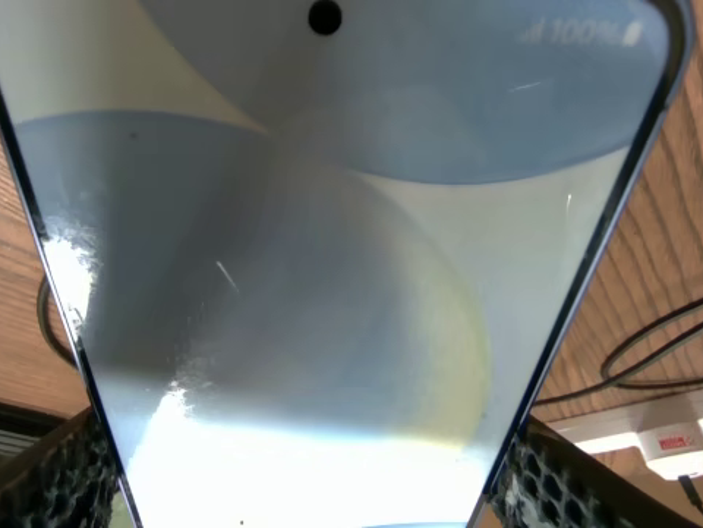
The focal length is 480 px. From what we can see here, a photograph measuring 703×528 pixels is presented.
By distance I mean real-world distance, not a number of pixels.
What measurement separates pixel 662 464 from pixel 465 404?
17.43 inches

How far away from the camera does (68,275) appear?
63mm

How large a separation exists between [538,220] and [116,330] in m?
0.061

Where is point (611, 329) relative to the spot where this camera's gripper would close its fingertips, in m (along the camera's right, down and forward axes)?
(0.174, 0.008, 0.222)

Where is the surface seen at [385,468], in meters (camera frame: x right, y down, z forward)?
(0.006, 0.038, 0.088)

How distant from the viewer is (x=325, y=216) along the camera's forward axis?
6.0 centimetres

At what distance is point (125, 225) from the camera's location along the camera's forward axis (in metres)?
0.060

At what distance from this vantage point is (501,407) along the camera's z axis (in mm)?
80

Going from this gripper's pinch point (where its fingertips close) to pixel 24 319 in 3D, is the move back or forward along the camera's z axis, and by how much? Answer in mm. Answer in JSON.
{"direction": "forward", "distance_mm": 149}

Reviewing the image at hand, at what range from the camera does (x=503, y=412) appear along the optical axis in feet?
0.267

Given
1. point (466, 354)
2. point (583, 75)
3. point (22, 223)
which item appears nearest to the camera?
point (583, 75)

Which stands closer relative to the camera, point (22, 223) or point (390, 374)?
point (390, 374)

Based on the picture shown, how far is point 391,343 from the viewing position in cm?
7.2

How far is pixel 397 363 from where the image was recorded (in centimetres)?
7.4

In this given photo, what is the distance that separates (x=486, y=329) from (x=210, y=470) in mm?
57

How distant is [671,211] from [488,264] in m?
0.200

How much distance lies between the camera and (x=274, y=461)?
0.284 feet

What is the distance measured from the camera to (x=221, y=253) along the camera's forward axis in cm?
6.2

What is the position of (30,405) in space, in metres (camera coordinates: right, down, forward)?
(-0.245, 0.108, 0.343)

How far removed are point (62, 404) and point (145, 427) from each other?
0.333m

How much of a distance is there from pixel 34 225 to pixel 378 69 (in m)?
0.048

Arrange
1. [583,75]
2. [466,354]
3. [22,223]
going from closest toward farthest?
[583,75], [466,354], [22,223]

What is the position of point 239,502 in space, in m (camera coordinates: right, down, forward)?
(-0.022, 0.048, 0.093)

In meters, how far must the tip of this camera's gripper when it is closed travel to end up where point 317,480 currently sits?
0.009

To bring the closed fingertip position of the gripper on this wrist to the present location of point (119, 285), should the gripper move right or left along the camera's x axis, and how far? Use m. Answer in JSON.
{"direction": "left", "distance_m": 0.024}

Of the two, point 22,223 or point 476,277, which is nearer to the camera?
point 476,277

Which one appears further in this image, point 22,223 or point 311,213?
point 22,223
